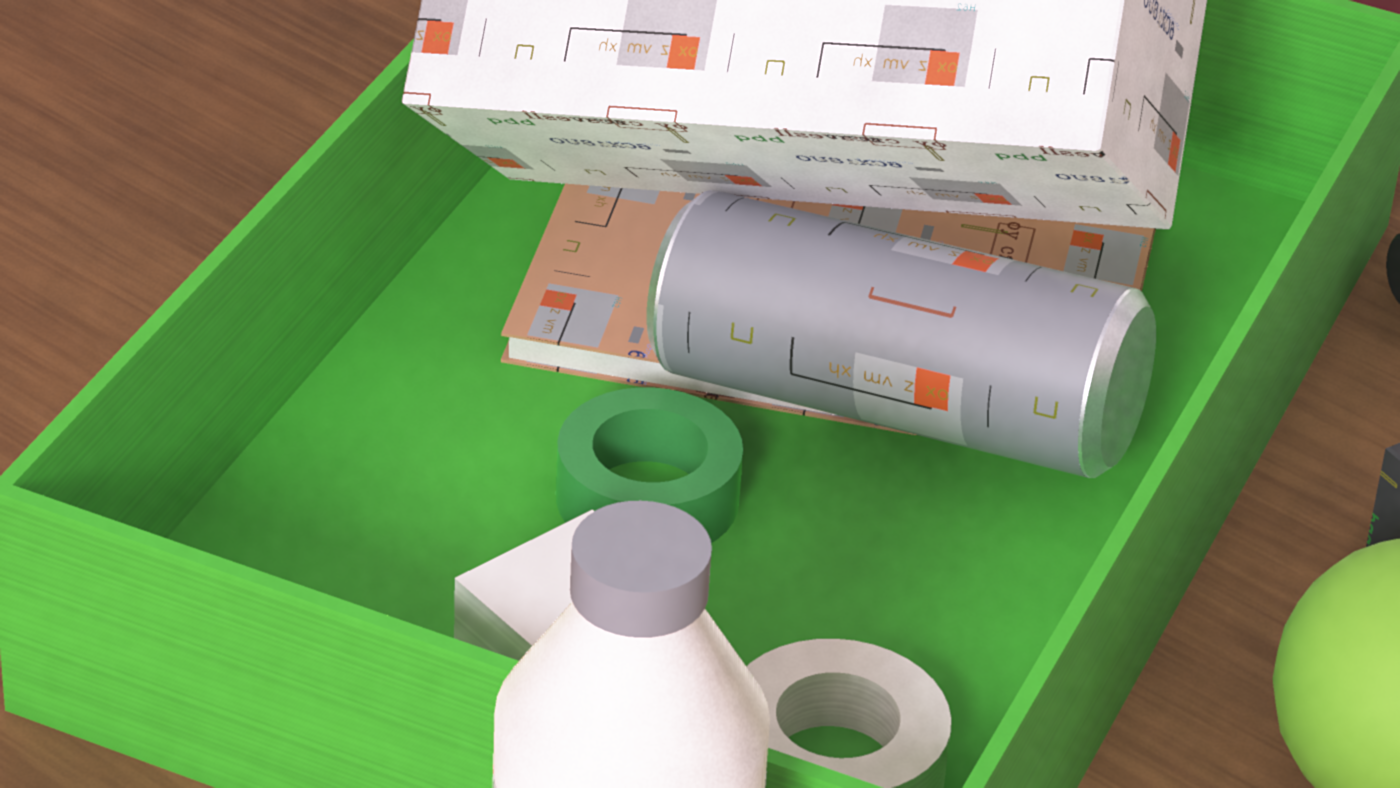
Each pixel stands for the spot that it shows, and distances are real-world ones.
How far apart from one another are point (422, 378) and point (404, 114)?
0.252 feet

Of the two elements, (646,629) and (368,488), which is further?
(368,488)

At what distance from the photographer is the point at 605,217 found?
1215 millimetres

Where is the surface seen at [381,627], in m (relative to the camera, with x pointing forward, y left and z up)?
(0.978, 0.077, -0.056)

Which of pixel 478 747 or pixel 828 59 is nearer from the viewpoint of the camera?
pixel 478 747

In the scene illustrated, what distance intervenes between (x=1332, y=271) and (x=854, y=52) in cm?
19.3

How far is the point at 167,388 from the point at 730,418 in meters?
0.171

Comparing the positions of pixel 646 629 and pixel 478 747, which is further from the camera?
pixel 478 747

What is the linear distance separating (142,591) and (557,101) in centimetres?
18.5

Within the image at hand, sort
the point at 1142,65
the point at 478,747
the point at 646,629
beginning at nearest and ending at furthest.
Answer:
1. the point at 646,629
2. the point at 478,747
3. the point at 1142,65

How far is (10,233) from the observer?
1.218 metres

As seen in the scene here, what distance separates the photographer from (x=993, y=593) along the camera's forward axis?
1107 mm

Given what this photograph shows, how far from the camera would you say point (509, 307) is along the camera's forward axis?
1.196 meters

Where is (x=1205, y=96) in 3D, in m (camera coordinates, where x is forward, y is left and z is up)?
(1.251, -0.156, 0.092)

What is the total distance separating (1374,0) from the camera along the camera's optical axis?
103.37 inches

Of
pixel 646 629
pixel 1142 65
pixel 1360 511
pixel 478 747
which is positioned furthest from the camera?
pixel 1360 511

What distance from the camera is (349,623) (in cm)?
98.2

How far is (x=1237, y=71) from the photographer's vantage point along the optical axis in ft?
4.072

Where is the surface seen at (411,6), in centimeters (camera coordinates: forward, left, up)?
(132.4, 9.4, 12.6)

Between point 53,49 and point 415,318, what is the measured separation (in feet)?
0.602

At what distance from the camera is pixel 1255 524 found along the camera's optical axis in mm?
1140

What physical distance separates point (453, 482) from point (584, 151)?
99mm

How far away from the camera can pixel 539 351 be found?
1.172 meters
